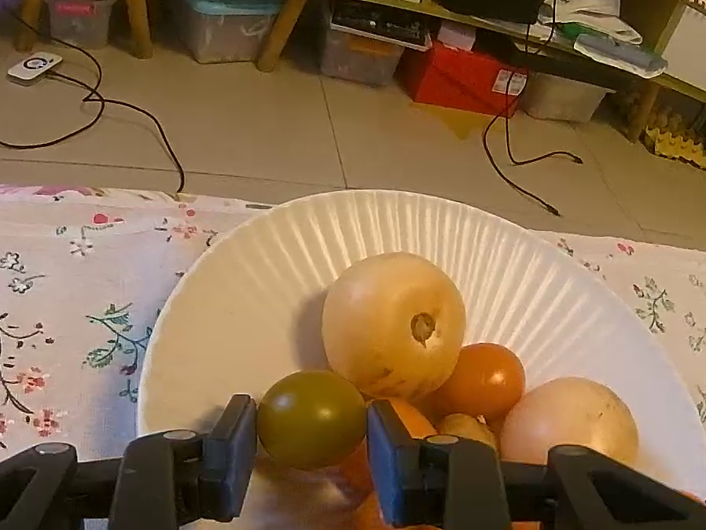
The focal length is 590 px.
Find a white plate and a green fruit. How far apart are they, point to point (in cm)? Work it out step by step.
White plate: pixel (238, 322), depth ≈ 18.9 cm
Green fruit: pixel (312, 418), depth ≈ 14.6 cm
Difference across the image ≈ 3.2 cm
Depth difference = 18.9 - 14.6 = 4.3 cm
Distance = √(difference across the image² + depth difference²) = √(3.2² + 4.3²) = 5.4 cm
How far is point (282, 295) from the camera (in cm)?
20.6
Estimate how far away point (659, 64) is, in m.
0.95
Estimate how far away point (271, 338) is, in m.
0.20
